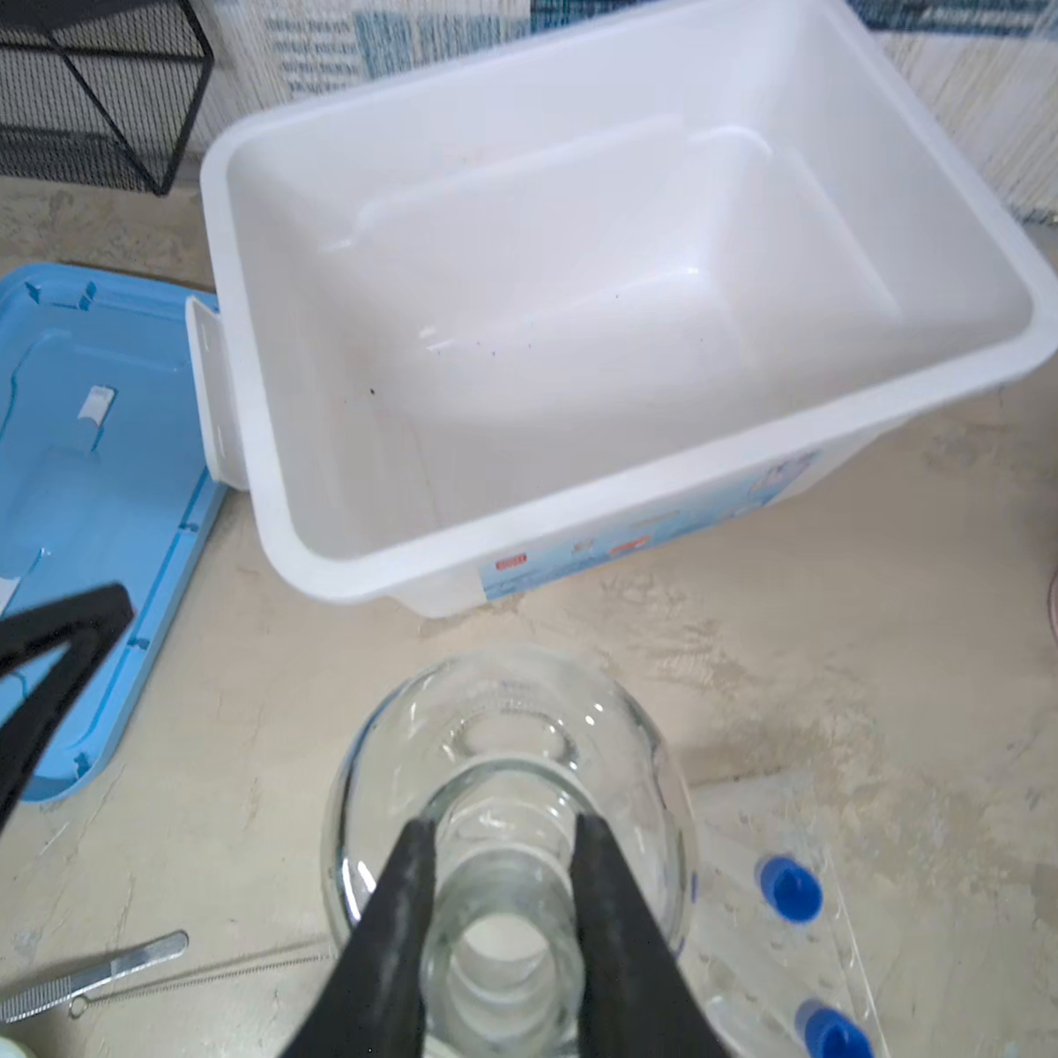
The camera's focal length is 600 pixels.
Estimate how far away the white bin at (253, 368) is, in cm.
26.0
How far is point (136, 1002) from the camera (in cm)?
32.0
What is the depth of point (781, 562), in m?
0.381
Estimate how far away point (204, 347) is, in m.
0.275
